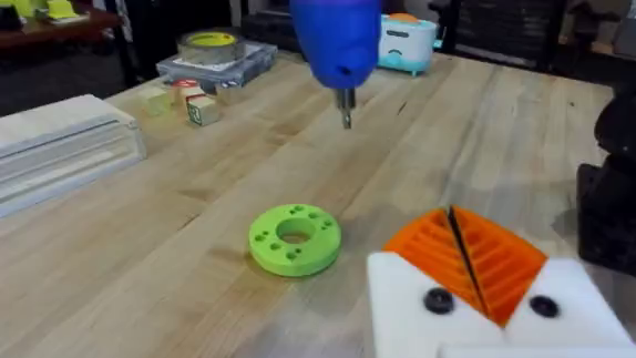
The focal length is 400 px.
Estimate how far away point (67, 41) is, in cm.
328.1
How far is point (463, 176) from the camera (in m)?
0.524
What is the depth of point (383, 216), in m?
0.448
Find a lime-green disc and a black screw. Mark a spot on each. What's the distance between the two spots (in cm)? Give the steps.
Lime-green disc: pixel (294, 232), depth: about 41.1 cm
Black screw: pixel (439, 298), depth: about 11.7 cm
Offset across the image: about 8.4 cm
Depth offset = 41.1 - 11.7 = 29.4 cm
Straight-line distance = sqrt(offset across the image^2 + depth offset^2) = sqrt(8.4^2 + 29.4^2) = 30.6 cm
